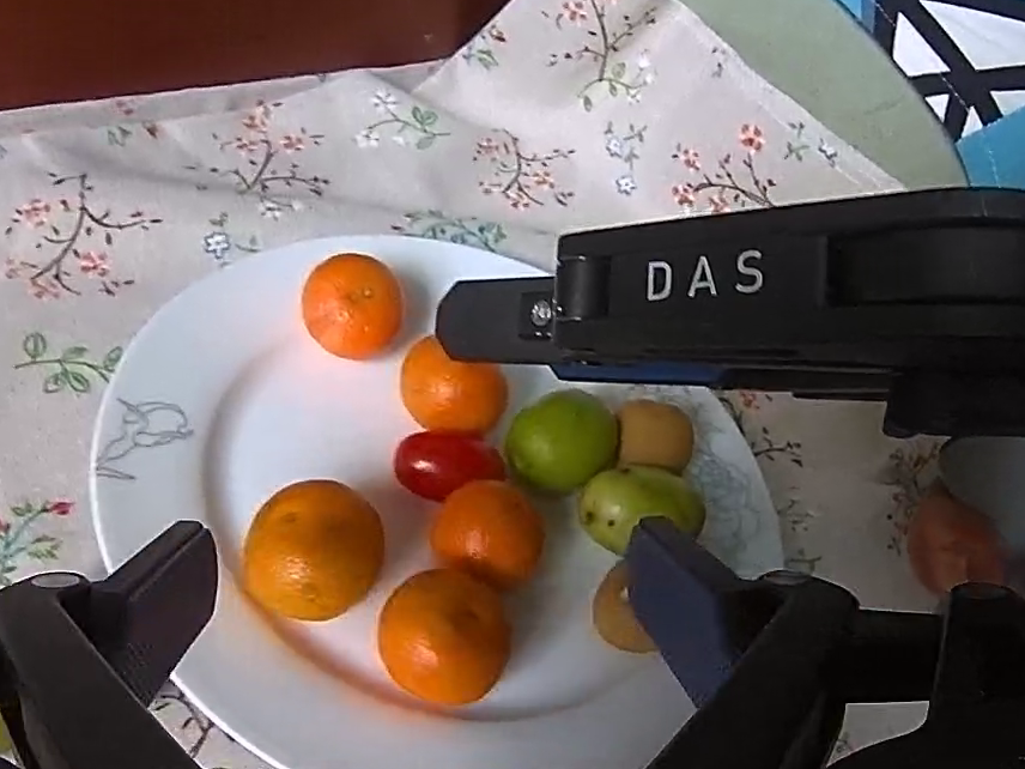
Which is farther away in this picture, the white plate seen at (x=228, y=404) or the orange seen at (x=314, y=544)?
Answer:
The white plate is the farther one.
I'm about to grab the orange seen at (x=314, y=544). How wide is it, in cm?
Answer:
Around 3.2 cm, I'd say.
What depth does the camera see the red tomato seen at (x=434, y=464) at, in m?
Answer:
Its depth is about 0.243 m.
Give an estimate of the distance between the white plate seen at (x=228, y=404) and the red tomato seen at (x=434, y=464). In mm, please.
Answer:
I'd say 62 mm.
